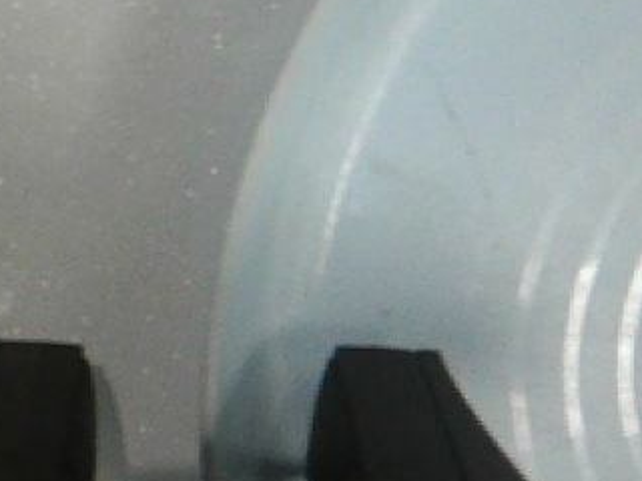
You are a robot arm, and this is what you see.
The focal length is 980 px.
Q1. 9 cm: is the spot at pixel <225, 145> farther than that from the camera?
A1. Yep

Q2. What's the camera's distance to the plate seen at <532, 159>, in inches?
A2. 4.9 in

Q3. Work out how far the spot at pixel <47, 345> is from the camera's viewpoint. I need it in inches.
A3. 4.3 in

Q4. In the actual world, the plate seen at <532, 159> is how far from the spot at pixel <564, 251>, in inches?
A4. 0.5 in

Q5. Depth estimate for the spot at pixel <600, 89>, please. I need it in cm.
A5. 12.5 cm

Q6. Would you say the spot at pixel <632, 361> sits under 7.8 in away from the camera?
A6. Yep

